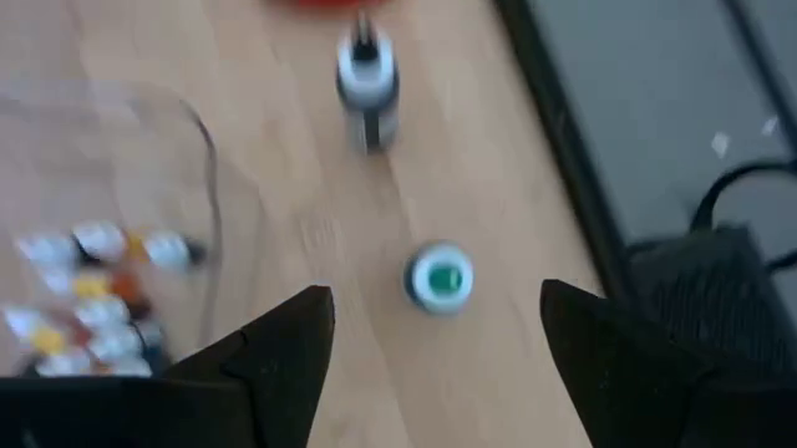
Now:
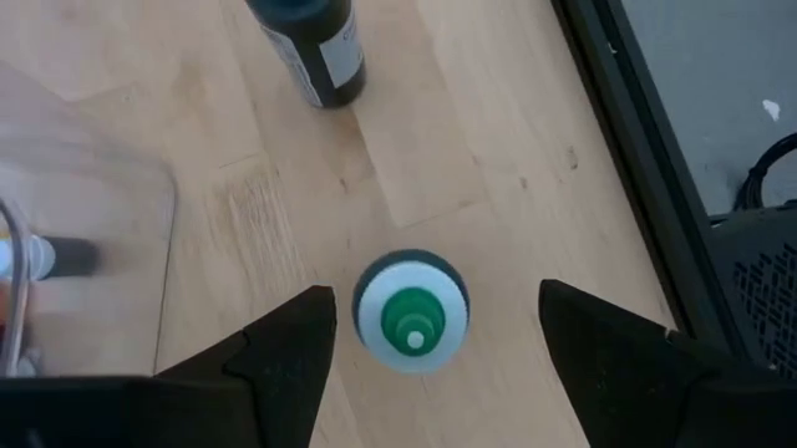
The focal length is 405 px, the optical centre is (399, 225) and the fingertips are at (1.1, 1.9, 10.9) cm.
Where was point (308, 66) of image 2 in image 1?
[366, 126]
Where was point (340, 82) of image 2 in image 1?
[382, 137]
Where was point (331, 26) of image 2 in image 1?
[388, 99]
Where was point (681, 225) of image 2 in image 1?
[612, 247]
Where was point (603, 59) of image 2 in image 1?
[559, 126]
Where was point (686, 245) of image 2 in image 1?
[615, 261]
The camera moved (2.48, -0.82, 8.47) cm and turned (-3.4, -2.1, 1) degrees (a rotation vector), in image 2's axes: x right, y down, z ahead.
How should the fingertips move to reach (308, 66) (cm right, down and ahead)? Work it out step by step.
Match in image 1: (366, 126)
Lens distortion: small
With the camera's turn undone = (366, 126) rotated by (3.4, 2.1, -1) degrees = (379, 101)
Disparity in x = 379 - 308 = 71 px
Pixels from centre = 379 - 399 = -20 px
Depth = (focal length * move right - pixels from centre * move ahead) / disparity = (405 * 2.48 - (-20) * 8.47) / 71 = (1004.4 - (-169.4)) / 71 = 1173.8 / 71 = 16.5 cm
Right of the camera = (x - centre x) * depth / focal length = (308 - 399) * 16.5 / 405 = -3.7 cm
Down from the camera = (y - centre y) * depth / focal length = (66 - 225) * 16.5 / 405 = -6.5 cm
From the fingertips = (right, down, depth) - fingertips = (-3.7, -6.5, 16.5) - (1.1, 1.9, 10.9) = (-4.8, -8.4, 5.6) cm
If I closed now, would that point be between the fingertips? no
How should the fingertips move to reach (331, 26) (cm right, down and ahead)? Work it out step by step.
Match in image 1: (388, 99)
Lens distortion: small
With the camera's turn undone = (388, 99) rotated by (3.4, 2.1, -1) degrees = (400, 72)
Disparity in x = 400 - 331 = 69 px
Pixels from centre = 400 - 399 = 1 px
Depth = (focal length * move right - pixels from centre * move ahead) / disparity = (405 * 2.48 - 1 * 8.47) / 69 = (1004.4 - 8.47) / 69 = 995.93 / 69 = 14.4 cm
Right of the camera = (x - centre x) * depth / focal length = (331 - 399) * 14.4 / 405 = -2.4 cm
Down from the camera = (y - centre y) * depth / focal length = (26 - 225) * 14.4 / 405 = -7.1 cm
From the fingertips = (right, down, depth) - fingertips = (-2.4, -7.1, 14.4) - (1.1, 1.9, 10.9) = (-3.5, -9.0, 3.5) cm
If I closed now, would that point be between the fingertips? no
